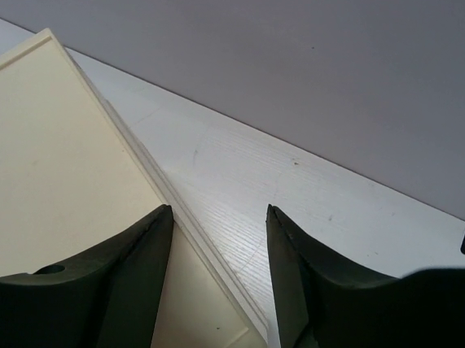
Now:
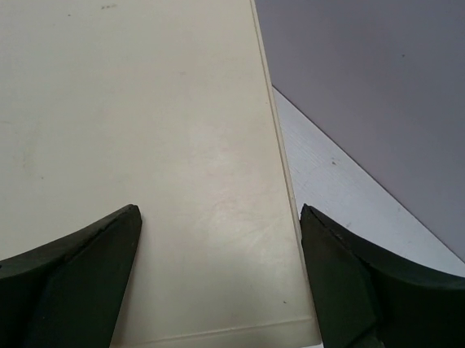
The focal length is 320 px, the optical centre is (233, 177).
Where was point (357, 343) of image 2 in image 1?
on the gripper
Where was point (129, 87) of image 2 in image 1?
[42, 178]
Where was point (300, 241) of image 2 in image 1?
moved
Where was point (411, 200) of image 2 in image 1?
[380, 173]
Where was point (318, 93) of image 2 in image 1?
[256, 104]
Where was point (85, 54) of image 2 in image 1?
out of view
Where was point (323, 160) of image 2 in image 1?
[285, 164]
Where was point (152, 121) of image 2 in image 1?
[73, 205]
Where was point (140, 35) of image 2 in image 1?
[40, 123]
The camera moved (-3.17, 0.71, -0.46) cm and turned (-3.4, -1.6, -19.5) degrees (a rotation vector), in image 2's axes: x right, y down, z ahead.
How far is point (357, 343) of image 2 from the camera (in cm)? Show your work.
Same point in image 1: it moves with the camera, so can't triangulate
Depth by eye ≈ 8.5 cm
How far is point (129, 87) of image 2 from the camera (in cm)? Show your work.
Same point in image 1: (42, 178)
Lens distortion: small
With the camera's turn undone = (42, 178) rotated by (3.4, 1.6, 19.5) degrees = (66, 98)
Shift in x = 66 - 129 = -63 px
Pixels from centre = 66 - 233 = -167 px
Depth = (focal length · move right - pixels from centre · move ahead) / shift = (320 · (-3.17) - (-167) · (-0.46)) / (-63) = (-1014.4 - 76.82) / (-63) = -1091.22 / (-63) = 17.3 cm
